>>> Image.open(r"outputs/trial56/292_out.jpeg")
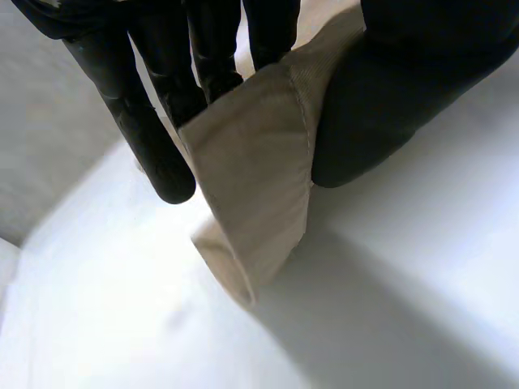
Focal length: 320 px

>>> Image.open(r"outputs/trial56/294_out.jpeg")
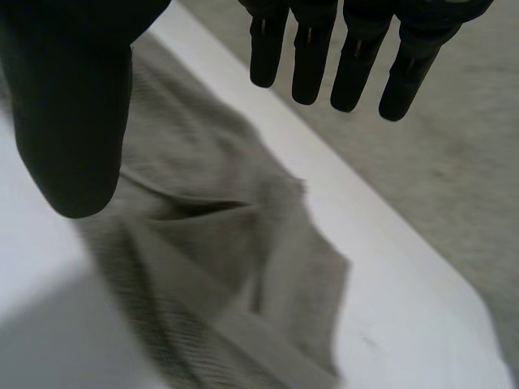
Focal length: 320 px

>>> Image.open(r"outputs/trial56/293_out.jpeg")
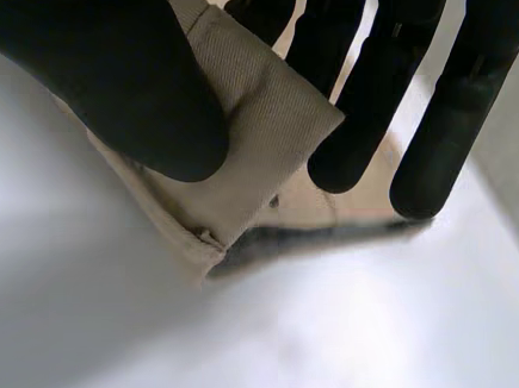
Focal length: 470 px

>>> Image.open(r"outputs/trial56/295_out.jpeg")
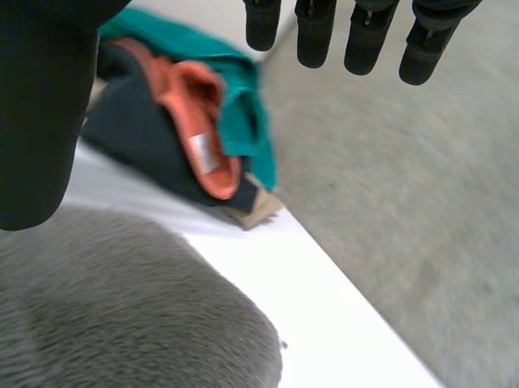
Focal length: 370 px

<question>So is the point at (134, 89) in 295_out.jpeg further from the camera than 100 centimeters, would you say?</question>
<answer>Nope</answer>
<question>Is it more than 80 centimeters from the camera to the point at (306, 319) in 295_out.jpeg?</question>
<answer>Nope</answer>
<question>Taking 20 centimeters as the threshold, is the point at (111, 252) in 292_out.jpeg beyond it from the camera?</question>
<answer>Yep</answer>
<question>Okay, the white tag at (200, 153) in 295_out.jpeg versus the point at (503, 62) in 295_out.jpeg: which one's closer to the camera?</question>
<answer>white tag at (200, 153) in 295_out.jpeg</answer>
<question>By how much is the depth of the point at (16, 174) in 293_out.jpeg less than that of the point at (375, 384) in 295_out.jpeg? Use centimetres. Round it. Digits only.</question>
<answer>21</answer>
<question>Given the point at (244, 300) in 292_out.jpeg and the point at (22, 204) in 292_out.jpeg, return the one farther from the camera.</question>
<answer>point at (22, 204) in 292_out.jpeg</answer>
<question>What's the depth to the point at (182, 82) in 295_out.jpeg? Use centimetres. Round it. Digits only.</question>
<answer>49</answer>
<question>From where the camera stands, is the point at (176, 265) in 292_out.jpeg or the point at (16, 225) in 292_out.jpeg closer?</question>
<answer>point at (176, 265) in 292_out.jpeg</answer>
